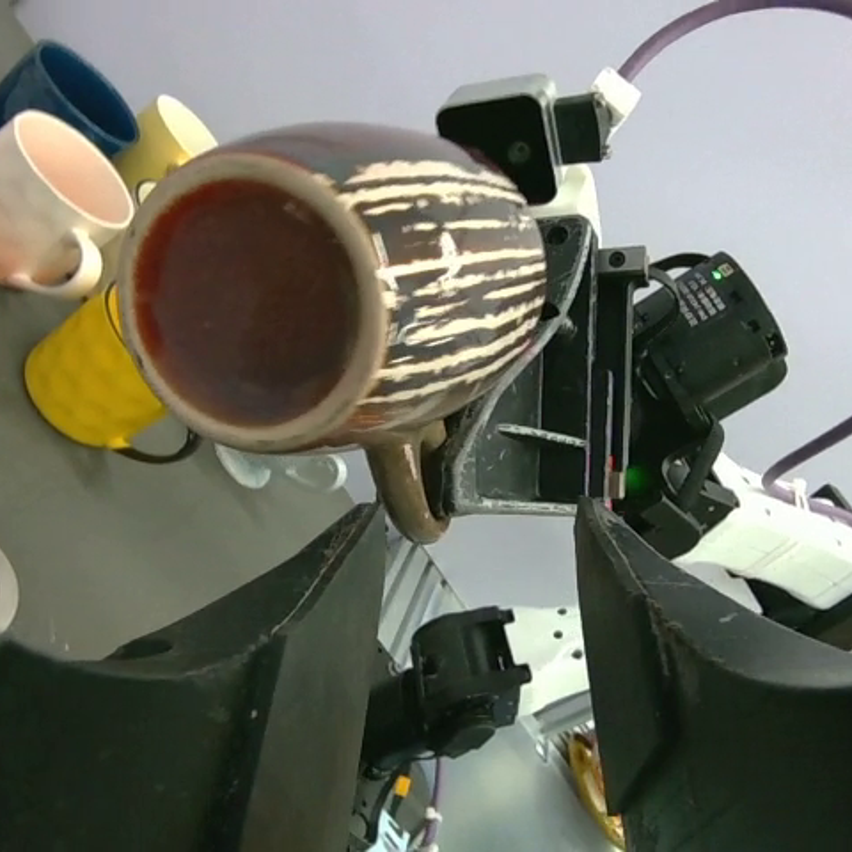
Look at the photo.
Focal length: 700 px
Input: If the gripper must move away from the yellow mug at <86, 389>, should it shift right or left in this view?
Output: Right
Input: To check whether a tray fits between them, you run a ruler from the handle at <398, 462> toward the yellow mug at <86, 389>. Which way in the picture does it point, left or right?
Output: Left
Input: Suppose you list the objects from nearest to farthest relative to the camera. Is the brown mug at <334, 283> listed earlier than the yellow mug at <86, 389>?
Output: Yes
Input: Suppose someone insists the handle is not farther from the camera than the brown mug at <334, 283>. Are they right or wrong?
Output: Wrong
